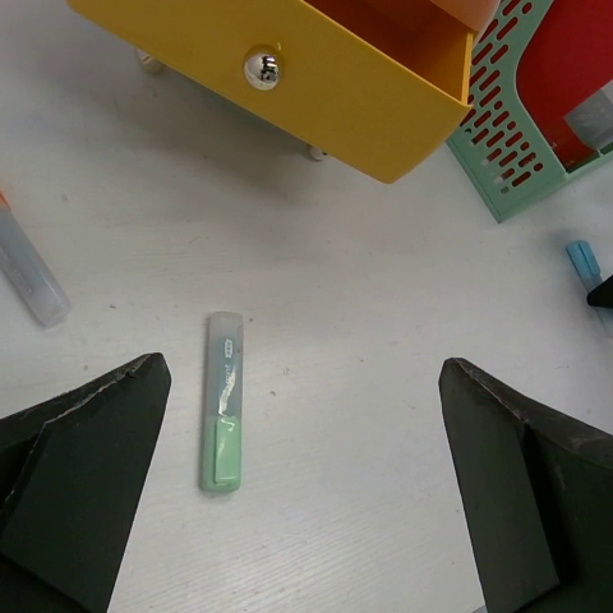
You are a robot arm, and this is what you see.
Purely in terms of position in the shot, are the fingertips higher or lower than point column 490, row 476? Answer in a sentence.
In the shot, the fingertips appear higher than point column 490, row 476.
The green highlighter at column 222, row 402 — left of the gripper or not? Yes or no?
yes
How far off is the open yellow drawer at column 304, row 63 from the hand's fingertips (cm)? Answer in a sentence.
The open yellow drawer at column 304, row 63 is located 19.2 cm from the end effector's fingertips.
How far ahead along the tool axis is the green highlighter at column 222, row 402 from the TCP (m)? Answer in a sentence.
The forward offset of the green highlighter at column 222, row 402 from the gripper's fingertips along the gripper's axis is 0.077 m.
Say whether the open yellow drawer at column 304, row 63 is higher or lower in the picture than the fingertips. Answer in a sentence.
In the picture, the open yellow drawer at column 304, row 63 appears higher than the fingertips.
